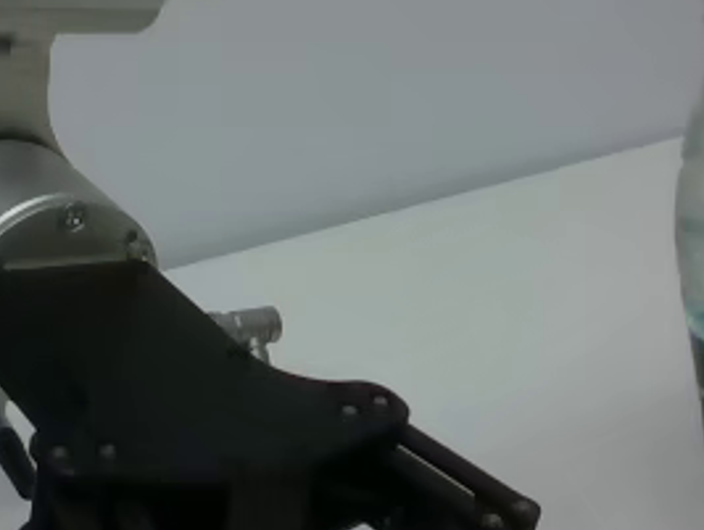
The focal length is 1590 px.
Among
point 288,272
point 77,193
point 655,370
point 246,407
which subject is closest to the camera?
point 246,407

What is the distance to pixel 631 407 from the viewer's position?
1.910 feet

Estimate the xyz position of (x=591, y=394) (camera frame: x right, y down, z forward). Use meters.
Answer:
(0.088, 0.047, 0.602)

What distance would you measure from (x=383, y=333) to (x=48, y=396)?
1.204 ft

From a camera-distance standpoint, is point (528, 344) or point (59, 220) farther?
point (528, 344)

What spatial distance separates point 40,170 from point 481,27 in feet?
1.663

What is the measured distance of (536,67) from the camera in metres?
0.901

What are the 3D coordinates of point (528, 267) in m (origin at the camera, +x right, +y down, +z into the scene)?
(0.082, 0.001, 0.757)

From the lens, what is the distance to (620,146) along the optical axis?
3.056ft

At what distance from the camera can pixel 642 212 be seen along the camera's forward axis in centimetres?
80.9

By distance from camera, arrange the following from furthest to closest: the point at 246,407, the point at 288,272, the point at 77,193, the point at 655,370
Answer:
the point at 288,272 > the point at 655,370 > the point at 77,193 > the point at 246,407

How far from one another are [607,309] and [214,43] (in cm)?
27.4

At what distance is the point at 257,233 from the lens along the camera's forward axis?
87.7cm

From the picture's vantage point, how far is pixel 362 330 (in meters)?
0.711

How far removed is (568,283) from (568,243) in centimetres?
6.0

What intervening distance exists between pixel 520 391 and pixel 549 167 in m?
0.329

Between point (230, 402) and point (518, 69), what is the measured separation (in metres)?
0.584

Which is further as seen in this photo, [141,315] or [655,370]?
[655,370]

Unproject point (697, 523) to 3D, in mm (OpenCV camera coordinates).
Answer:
(102, 77, 493)

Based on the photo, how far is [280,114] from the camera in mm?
862

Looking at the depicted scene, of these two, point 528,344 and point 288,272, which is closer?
point 528,344

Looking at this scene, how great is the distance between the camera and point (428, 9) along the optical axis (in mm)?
872

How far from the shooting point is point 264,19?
2.771 ft
